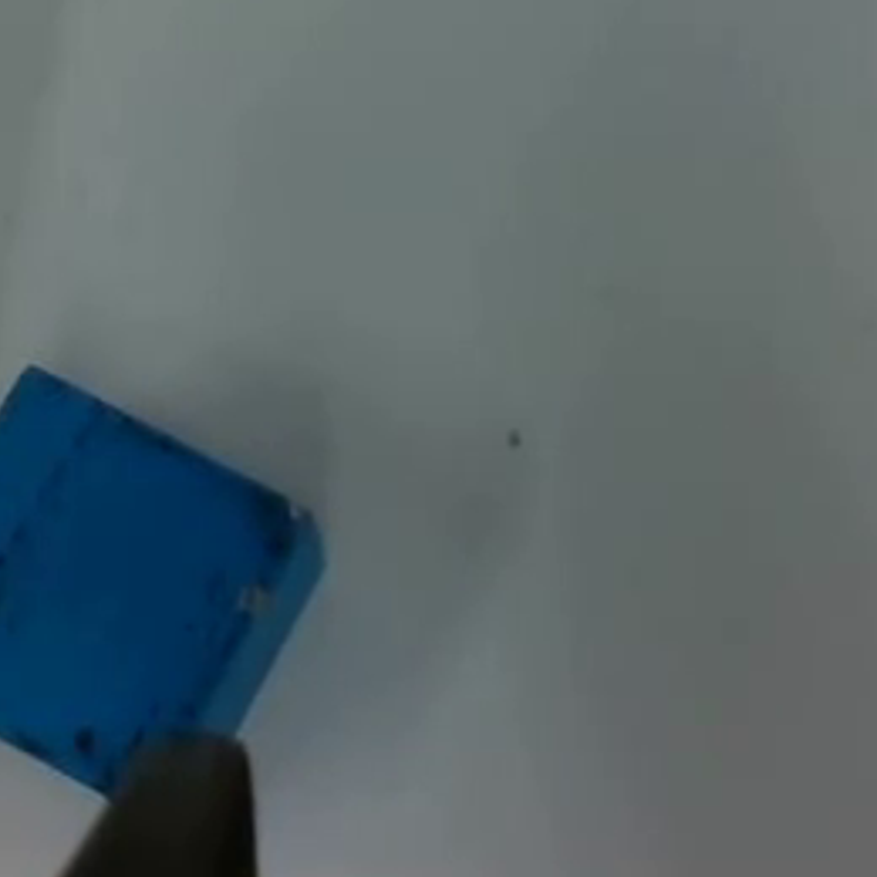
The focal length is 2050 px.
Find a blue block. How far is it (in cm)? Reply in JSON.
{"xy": [99, 595], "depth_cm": 29.4}
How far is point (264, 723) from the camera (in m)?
0.336
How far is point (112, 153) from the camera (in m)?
0.364
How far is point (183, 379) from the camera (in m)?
0.352
